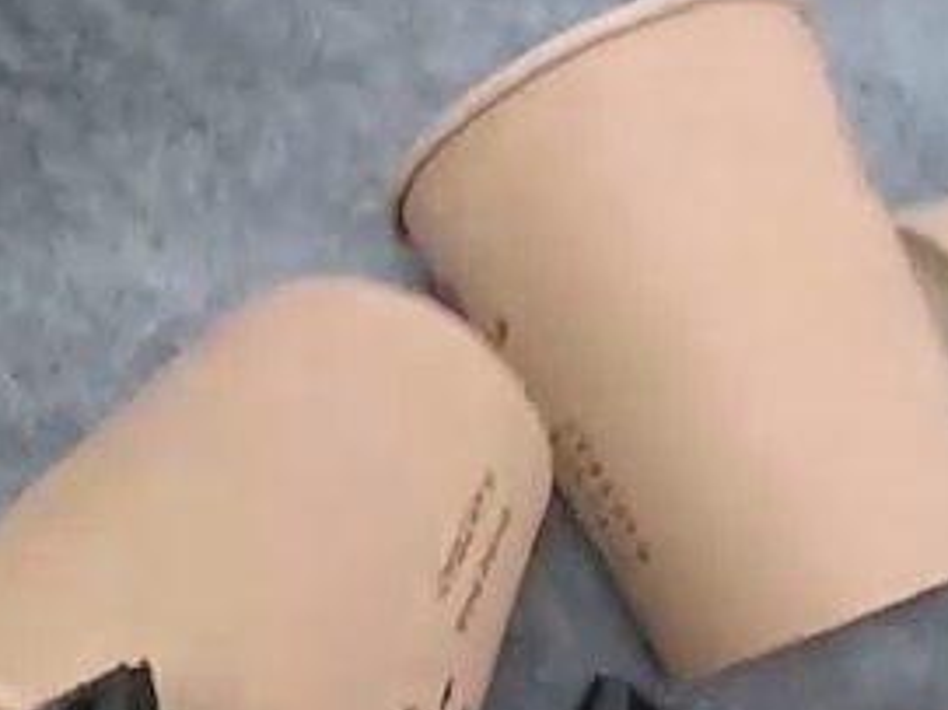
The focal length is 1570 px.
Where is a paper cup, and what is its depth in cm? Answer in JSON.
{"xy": [645, 208], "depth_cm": 21.7}
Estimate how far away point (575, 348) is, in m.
0.227
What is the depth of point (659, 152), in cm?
21.6
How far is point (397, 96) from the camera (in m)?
0.286
